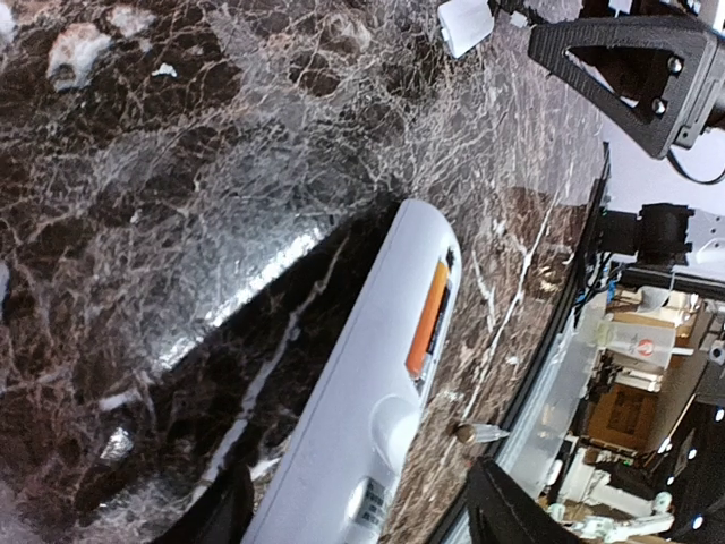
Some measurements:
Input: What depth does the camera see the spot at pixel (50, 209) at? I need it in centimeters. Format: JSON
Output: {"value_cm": 6.4}
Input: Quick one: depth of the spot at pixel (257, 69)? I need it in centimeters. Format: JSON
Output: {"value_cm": 9.4}
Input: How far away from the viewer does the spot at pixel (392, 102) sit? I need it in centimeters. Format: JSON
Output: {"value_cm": 13.6}
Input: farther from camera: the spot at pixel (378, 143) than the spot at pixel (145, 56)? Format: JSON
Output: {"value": true}
